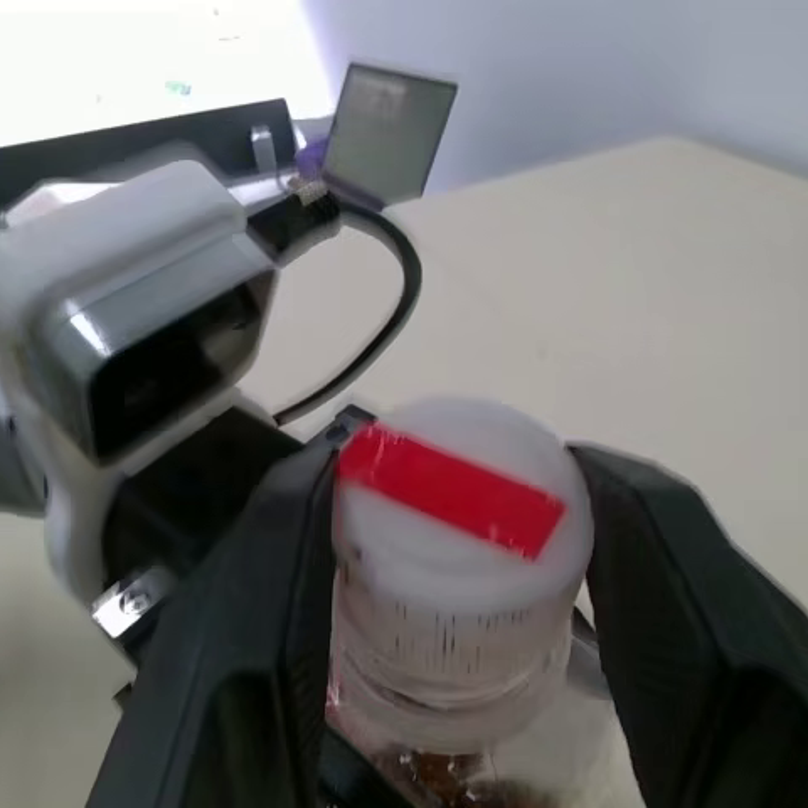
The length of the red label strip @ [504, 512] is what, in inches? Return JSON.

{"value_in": 1.2}

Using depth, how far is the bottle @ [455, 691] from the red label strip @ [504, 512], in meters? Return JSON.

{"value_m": 0.028}

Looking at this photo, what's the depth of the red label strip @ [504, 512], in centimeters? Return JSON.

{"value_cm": 8.4}

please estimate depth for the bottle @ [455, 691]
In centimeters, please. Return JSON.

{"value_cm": 9.3}

